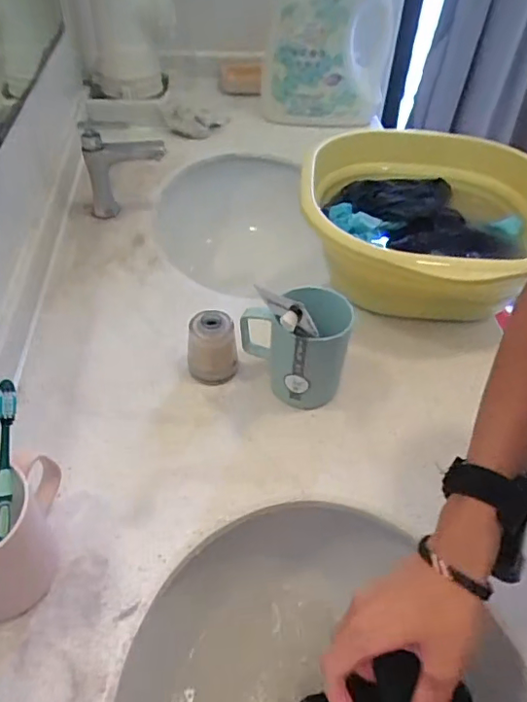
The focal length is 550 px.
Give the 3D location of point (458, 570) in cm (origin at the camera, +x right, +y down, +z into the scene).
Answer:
(12.5, 14.1, 35.3)

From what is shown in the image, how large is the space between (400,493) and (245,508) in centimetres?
14.5

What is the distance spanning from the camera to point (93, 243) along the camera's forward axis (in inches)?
30.91

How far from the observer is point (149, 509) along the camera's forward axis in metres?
0.495

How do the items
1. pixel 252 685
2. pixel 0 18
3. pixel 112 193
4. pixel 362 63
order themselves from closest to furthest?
pixel 252 685
pixel 112 193
pixel 0 18
pixel 362 63

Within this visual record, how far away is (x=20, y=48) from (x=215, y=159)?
1.341 ft

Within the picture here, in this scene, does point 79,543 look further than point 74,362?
No

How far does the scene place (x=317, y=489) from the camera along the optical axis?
0.519 metres

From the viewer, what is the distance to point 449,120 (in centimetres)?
136.1

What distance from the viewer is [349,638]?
1.226ft

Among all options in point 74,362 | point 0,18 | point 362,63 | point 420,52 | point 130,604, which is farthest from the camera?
point 420,52

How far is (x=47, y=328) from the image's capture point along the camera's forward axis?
65.3 cm

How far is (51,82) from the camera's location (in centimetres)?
103.5

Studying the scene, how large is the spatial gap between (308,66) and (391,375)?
683 mm

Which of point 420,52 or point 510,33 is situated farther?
point 420,52

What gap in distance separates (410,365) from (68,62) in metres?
0.846

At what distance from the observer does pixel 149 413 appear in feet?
1.886

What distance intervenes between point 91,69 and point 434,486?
97.5cm

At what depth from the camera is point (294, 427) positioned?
1.860 ft

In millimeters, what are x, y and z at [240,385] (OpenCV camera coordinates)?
(-25, 38, 600)

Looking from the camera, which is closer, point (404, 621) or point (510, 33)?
point (404, 621)

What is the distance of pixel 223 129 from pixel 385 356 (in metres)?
0.675

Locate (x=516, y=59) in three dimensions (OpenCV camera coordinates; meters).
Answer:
(0.587, -0.675, 1.272)
